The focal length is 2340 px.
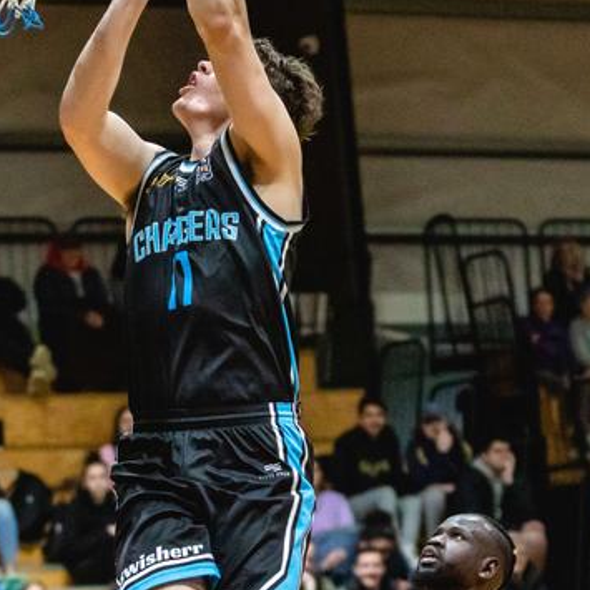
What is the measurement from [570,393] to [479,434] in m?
0.89

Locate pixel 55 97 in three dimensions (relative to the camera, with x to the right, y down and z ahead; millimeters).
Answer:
(-2172, -1795, 21216)

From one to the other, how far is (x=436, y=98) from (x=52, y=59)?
3754 mm

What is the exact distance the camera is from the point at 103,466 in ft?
57.3

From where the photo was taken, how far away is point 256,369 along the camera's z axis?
662 cm

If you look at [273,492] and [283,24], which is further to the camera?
[283,24]

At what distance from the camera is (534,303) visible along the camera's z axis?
20.7m

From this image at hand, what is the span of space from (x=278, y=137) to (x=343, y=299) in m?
12.4

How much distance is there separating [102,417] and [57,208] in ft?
9.08

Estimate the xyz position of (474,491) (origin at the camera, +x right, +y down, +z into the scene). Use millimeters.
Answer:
(1383, 1512, 18104)

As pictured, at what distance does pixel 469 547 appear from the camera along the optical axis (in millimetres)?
6938

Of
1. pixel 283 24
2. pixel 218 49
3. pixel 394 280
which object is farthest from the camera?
pixel 394 280

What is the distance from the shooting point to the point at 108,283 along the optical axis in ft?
67.0

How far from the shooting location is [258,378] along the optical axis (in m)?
6.62

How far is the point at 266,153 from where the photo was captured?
21.8 ft

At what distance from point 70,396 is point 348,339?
236cm

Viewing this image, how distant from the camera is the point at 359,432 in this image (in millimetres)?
18348

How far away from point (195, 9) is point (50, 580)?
11.8 m

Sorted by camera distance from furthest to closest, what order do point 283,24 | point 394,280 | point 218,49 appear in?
1. point 394,280
2. point 283,24
3. point 218,49

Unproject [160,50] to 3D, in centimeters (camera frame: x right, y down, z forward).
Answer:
(-121, -219, 2097)

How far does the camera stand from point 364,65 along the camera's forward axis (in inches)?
872

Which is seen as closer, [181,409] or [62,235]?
[181,409]

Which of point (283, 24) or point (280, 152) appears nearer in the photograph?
point (280, 152)
